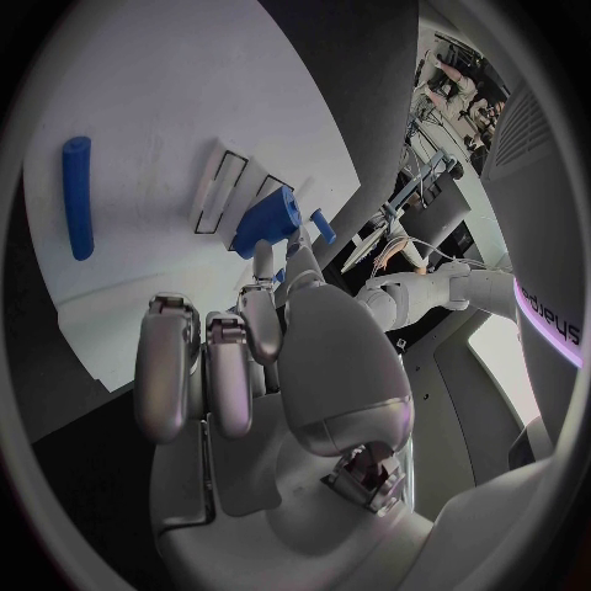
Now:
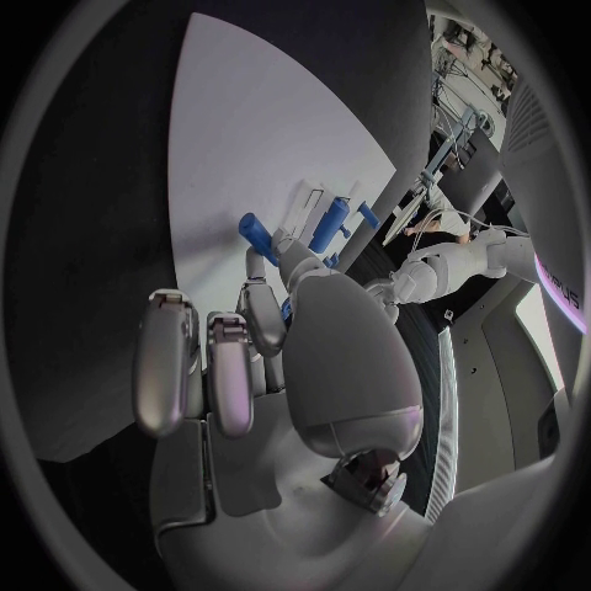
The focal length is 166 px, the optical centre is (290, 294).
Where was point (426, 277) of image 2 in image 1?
[385, 306]
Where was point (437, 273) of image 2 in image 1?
[397, 303]
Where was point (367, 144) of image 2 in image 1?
[326, 127]
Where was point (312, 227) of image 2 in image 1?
[233, 217]
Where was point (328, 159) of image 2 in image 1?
[262, 120]
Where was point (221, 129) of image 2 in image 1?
out of view
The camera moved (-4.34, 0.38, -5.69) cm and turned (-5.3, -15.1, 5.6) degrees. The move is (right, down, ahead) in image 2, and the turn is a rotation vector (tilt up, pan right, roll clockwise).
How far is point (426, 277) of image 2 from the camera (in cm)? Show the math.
In image 1: (385, 306)
Lens distortion: too large to triangulate
Estimated depth ≈ 32.4 cm
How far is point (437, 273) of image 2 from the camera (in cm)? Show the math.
In image 1: (397, 303)
Lens distortion: too large to triangulate
Estimated depth ≈ 33.0 cm
